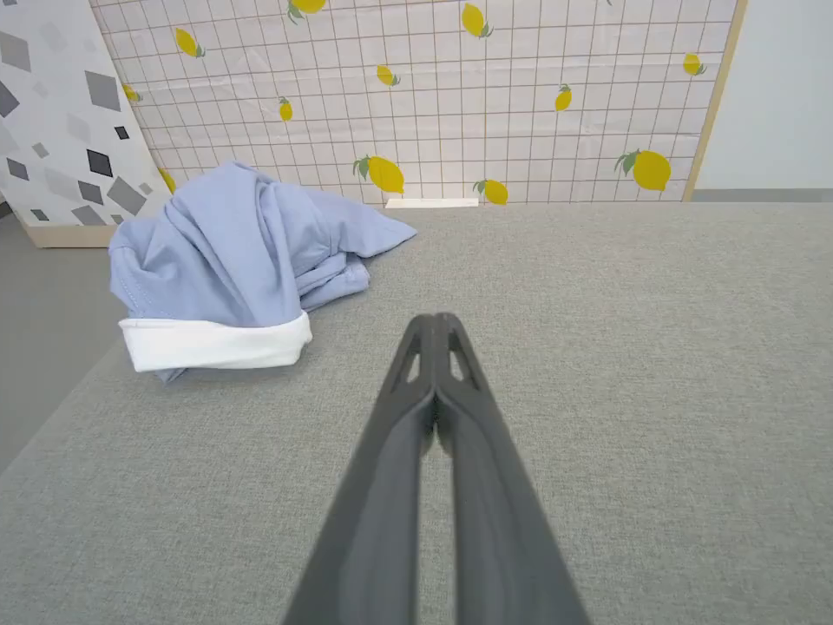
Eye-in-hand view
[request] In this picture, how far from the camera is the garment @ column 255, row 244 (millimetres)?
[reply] 285
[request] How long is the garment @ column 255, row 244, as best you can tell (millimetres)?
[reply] 228
